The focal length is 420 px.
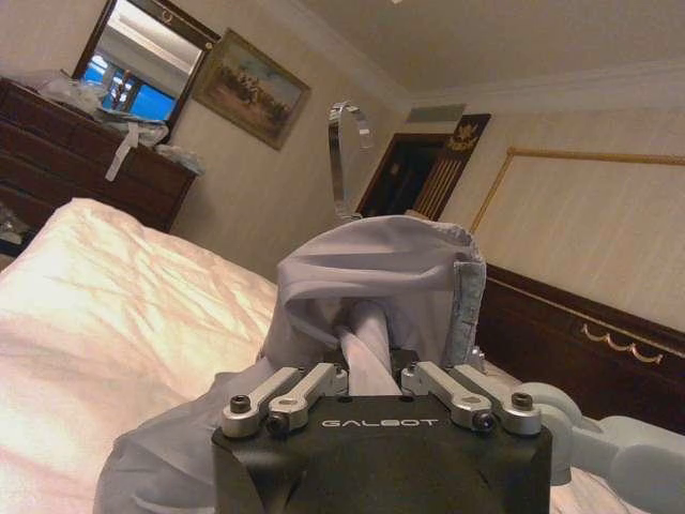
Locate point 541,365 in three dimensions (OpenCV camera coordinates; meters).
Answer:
(0.994, 0.521, 2.112)

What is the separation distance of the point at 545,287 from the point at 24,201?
122.49 inches

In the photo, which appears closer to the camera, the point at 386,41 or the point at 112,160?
the point at 112,160

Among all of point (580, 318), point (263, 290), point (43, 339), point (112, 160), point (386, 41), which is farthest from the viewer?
point (386, 41)

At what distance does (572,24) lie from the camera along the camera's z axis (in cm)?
227.0

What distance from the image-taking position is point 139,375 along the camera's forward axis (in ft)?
1.89

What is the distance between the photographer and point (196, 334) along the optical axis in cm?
77.3

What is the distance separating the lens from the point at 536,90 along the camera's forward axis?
2902 millimetres

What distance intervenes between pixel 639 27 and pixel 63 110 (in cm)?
323.2

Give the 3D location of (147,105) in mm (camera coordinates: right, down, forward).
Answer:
(-1472, -1174, 3135)

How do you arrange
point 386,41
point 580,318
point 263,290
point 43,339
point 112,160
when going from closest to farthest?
point 43,339, point 263,290, point 580,318, point 112,160, point 386,41

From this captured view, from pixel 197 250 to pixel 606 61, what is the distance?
249.6cm

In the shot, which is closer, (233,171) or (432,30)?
(432,30)

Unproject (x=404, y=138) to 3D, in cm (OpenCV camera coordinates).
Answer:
(57.3, -117.6, 400.6)

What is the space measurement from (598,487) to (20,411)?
3.670ft

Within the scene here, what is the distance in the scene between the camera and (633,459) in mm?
382

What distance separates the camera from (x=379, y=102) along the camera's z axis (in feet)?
13.32

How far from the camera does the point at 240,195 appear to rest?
367.7 centimetres

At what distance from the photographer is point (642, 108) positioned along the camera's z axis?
225.9 cm

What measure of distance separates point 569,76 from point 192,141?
2768 millimetres

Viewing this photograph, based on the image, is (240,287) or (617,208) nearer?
(240,287)

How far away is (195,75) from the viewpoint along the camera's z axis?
3.23m

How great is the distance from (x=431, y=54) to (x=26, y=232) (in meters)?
3.06
